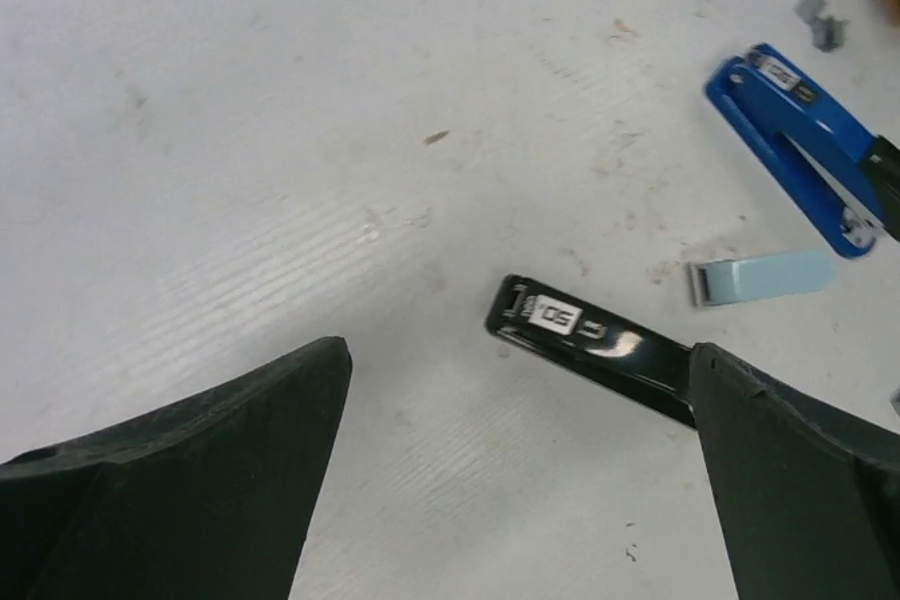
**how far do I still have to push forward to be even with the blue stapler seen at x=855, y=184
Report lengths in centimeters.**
roughly 16.6 centimeters

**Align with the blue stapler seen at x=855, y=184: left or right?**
right

